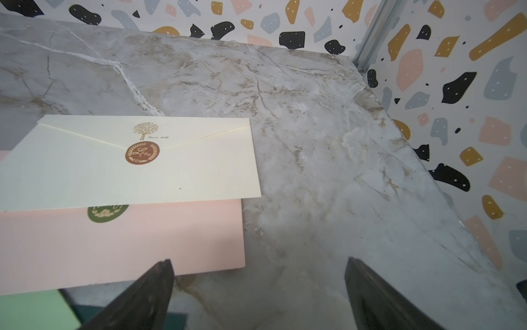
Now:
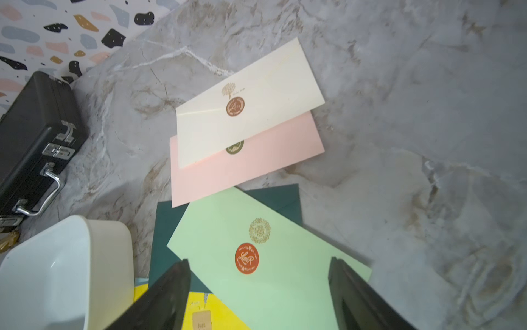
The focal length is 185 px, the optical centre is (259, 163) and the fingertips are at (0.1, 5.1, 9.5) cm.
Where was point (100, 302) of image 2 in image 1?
out of view
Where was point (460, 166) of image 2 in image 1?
out of view
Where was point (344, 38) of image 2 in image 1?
[291, 141]
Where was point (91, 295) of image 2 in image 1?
out of view
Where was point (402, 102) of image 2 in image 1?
[338, 228]
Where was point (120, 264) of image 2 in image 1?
out of view
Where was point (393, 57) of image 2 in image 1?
[332, 178]
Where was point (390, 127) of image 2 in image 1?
[327, 256]
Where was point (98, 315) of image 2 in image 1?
out of view
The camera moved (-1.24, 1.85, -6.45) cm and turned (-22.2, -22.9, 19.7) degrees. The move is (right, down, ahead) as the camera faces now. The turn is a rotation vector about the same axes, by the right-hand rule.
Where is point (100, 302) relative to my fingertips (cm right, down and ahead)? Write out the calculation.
Match in image 1: out of view, so can't triangulate
Depth ≈ 21.9 cm
Right of the camera ≈ -18.9 cm
Down from the camera ≈ 15.4 cm
From the fingertips = (right, down, depth) - fingertips = (-18.9, 15.4, 21.9) - (0.1, 5.1, 9.5) = (-19.0, 10.3, 12.4) cm
Between the fingers? no
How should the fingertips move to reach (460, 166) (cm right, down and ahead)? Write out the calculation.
Match in image 1: out of view, so can't triangulate
Depth ≈ 16.5 cm
Right of the camera = (x - centre x) * depth / focal length = (460 - 259) * 16.5 / 185 = 17.9 cm
Down from the camera = (y - centre y) * depth / focal length = (166 - 163) * 16.5 / 185 = 0.3 cm
From the fingertips = (right, down, depth) - fingertips = (17.9, 0.3, 16.5) - (0.1, 5.1, 9.5) = (17.8, -4.8, 7.0) cm
Between the fingers? no
